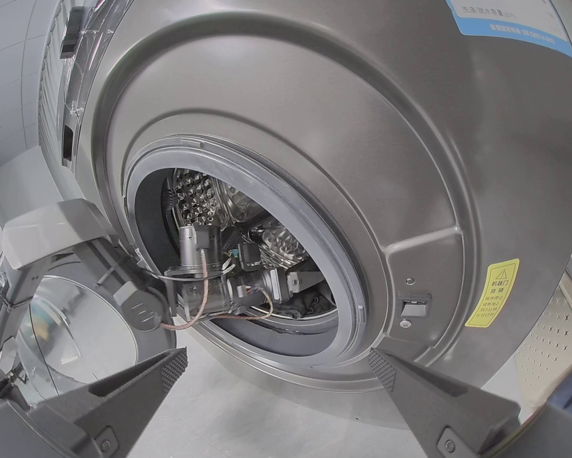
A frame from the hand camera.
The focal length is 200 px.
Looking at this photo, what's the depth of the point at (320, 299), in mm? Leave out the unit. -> 336
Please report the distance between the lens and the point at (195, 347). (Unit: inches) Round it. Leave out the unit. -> 27
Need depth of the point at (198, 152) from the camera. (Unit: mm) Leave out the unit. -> 114
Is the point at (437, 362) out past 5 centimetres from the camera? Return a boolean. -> true
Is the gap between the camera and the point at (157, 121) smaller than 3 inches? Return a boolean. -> false
